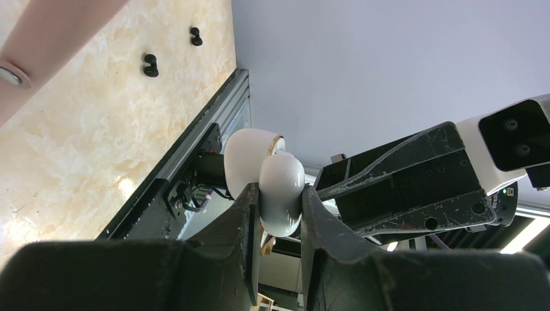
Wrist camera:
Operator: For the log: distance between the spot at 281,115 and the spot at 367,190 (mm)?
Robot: About 593 mm, straight-line.
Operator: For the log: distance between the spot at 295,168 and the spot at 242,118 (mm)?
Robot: About 625 mm, straight-line.
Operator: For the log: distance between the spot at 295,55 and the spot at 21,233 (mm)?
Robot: About 581 mm, straight-line.
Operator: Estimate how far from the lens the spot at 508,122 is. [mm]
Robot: 190 mm.
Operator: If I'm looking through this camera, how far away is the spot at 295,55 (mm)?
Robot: 658 mm, roughly.
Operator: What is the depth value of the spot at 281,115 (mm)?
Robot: I'd estimate 780 mm.
